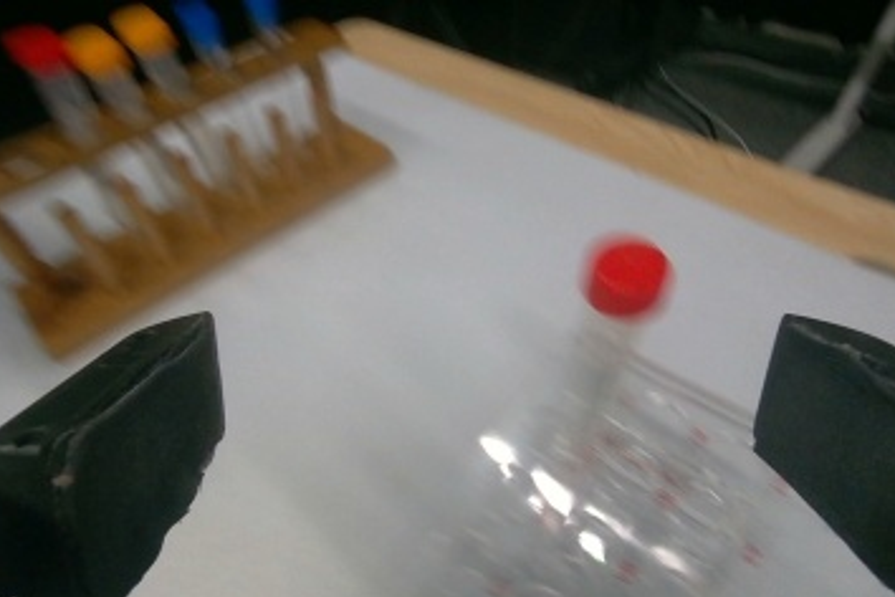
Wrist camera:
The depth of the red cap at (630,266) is 14 cm.
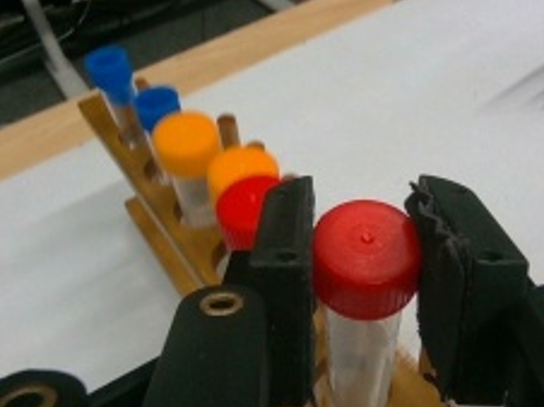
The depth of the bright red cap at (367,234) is 9 cm.
